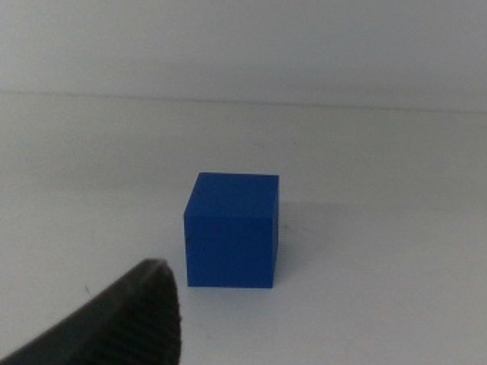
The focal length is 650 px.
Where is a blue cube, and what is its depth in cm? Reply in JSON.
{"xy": [232, 209], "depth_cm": 37.7}
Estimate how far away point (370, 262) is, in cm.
42.3
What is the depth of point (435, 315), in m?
0.377
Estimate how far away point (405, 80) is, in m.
0.656
